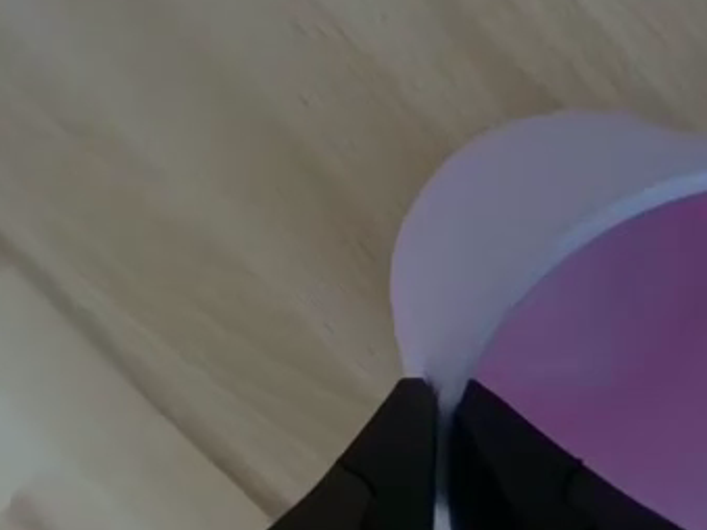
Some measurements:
point (78, 489) depth from viewpoint = 27.4 cm.
depth reading for point (71, 389) = 26.4 cm.
farther one between point (128, 522) and point (459, 42) = Point (128, 522).
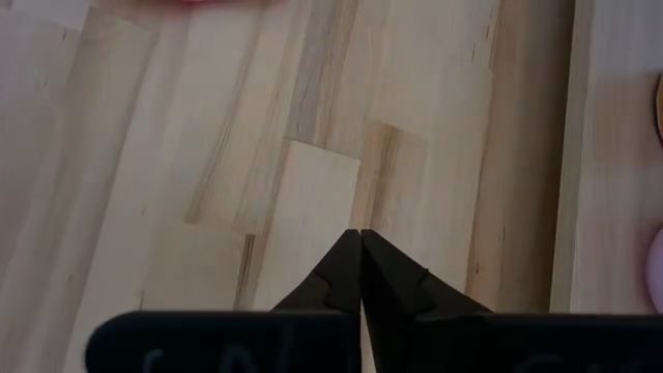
point (190, 189) depth from viewpoint = 15.4 cm.
depth reading for point (599, 90) = 21.9 cm.
farther one between point (148, 221) and point (420, 170) = Point (420, 170).
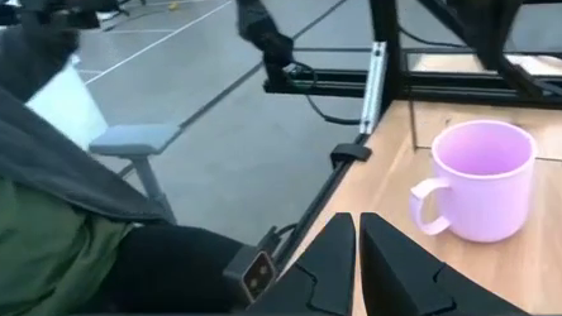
point (451, 219) depth from viewpoint = 37.8 cm.
depth reading for point (315, 132) = 226.1 cm.
farther one between point (503, 268) and point (184, 114) = Point (184, 114).
